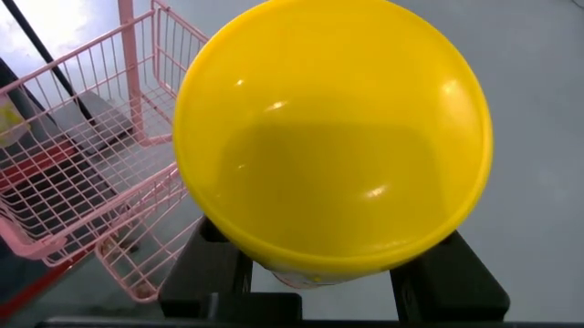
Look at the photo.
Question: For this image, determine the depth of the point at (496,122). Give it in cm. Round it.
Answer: It's roughly 178 cm from the lens.

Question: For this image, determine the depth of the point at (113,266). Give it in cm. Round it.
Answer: It's roughly 103 cm from the lens.

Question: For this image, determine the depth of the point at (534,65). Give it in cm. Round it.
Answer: It's roughly 216 cm from the lens.

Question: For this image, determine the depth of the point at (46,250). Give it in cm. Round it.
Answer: It's roughly 42 cm from the lens.

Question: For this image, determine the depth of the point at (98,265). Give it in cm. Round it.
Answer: It's roughly 104 cm from the lens.

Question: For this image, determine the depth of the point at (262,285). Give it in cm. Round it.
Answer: It's roughly 107 cm from the lens.

